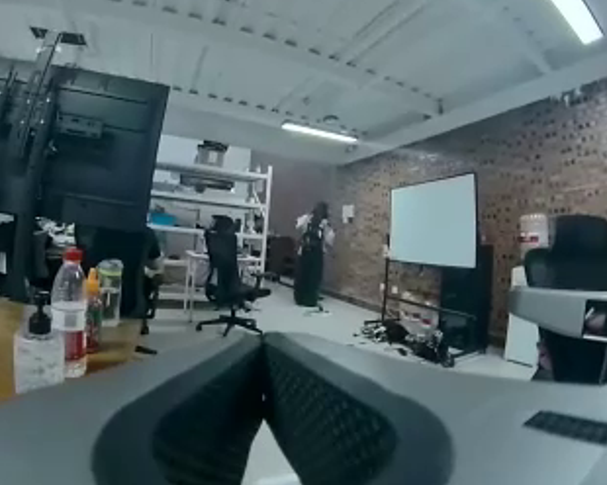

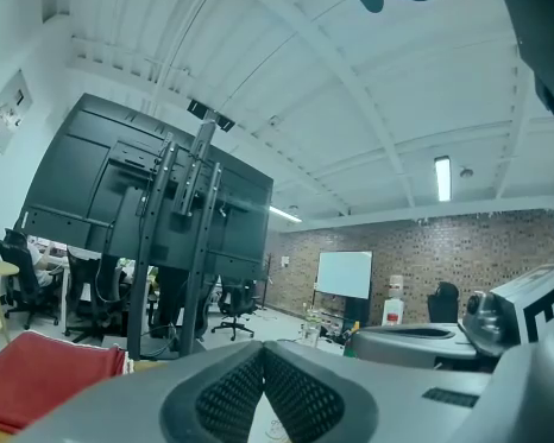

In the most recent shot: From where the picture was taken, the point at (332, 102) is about 202 centimetres away.
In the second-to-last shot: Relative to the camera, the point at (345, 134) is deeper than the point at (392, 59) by 145 centimetres.
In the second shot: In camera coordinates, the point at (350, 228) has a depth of 464 centimetres.
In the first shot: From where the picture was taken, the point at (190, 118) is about 417 centimetres away.
